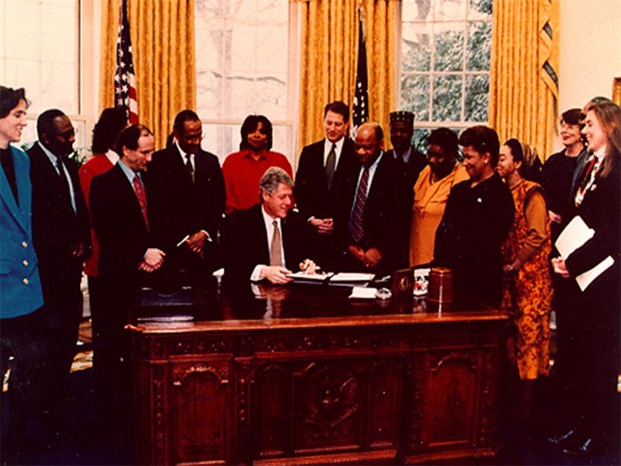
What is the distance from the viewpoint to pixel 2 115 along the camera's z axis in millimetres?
3400

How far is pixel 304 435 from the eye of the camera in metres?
3.45

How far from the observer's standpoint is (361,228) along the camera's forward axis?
501cm

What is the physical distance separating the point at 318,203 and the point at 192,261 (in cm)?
98

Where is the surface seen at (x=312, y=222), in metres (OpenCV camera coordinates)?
(0.01, -0.07, 5.10)

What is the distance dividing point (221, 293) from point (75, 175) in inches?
49.2

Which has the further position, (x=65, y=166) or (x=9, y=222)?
(x=65, y=166)

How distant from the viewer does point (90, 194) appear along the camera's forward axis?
169 inches

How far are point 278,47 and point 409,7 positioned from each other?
4.56 ft

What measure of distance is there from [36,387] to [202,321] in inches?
38.8

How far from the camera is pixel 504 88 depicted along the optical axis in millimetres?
7328

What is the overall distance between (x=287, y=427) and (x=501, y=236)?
1532 mm

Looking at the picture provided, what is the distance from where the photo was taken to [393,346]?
347 centimetres

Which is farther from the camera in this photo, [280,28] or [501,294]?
[280,28]

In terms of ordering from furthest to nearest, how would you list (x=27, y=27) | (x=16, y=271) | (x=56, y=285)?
1. (x=27, y=27)
2. (x=56, y=285)
3. (x=16, y=271)

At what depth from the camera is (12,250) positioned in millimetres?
3465

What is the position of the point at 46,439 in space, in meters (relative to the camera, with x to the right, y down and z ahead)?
(-1.37, 1.07, 3.93)

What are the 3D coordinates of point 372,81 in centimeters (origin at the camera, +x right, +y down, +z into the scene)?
(60, -146, 733)

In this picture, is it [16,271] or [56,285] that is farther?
[56,285]

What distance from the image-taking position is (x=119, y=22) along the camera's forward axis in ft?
21.3

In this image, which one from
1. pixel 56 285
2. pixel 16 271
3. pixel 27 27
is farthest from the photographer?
pixel 27 27

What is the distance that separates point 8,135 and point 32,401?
1.29 metres

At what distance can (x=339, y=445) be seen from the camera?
11.5 feet
